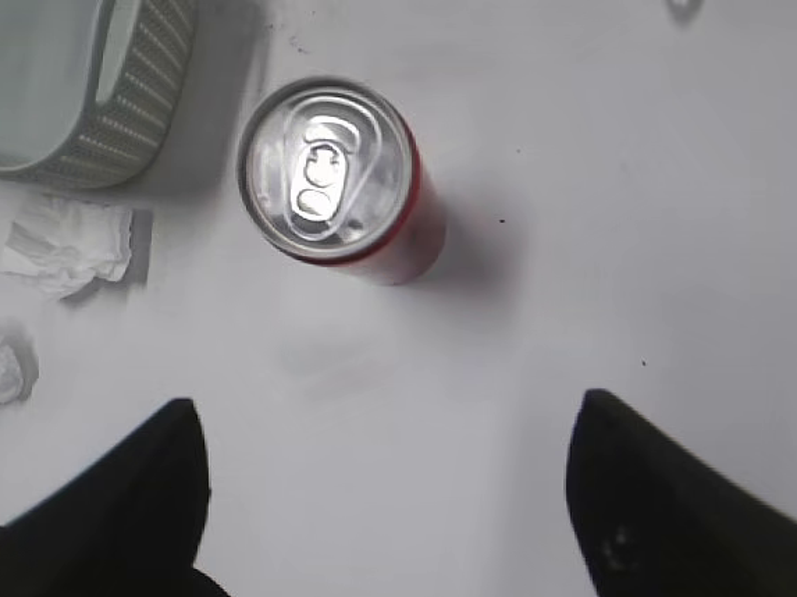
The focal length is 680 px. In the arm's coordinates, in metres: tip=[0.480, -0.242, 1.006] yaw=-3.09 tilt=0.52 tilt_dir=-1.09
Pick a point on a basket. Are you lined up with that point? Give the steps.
Basket: at (98, 125)
Where the gripper would land: (484, 380)
Offset right in the picture ≈ -0.154 m
Offset up in the picture ≈ 0.110 m
Picture right, in the arm's axes = (cos(yaw), sin(yaw)) = (cos(-3.09), sin(-3.09)) = (-0.999, -0.052)
Picture up, in the arm's axes = (-sin(yaw), cos(yaw)) = (0.052, -0.999)
Move = offset right × picture right + offset up × picture up = -0.154 × (-0.999, -0.052) + 0.110 × (0.052, -0.999) = (0.160, -0.102) m
Goal = tip + move = (0.480, -0.242) + (0.160, -0.102) = (0.640, -0.344) m
Length of the move = √(0.160² + (-0.102)²) = 0.190 m
Lined up (within 0.02 m)? 0.190 ≥ 0.02, so no
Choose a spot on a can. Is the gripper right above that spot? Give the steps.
Can: at (335, 188)
Where the gripper would land: (484, 380)
Offset right in the picture ≈ -0.034 m
Offset up in the picture ≈ 0.066 m
Picture right, in the arm's axes = (cos(yaw), sin(yaw)) = (cos(-3.09), sin(-3.09)) = (-0.999, -0.052)
Picture up, in the arm's axes = (-sin(yaw), cos(yaw)) = (0.052, -0.999)
Move = offset right × picture right + offset up × picture up = -0.034 × (-0.999, -0.052) + 0.066 × (0.052, -0.999) = (0.037, -0.064) m
Goal = tip + move = (0.480, -0.242) + (0.037, -0.064) = (0.517, -0.306) m
Length of the move = √(0.037² + (-0.064)²) = 0.074 m
Lined up (within 0.02 m)? 0.074 ≥ 0.02, so no
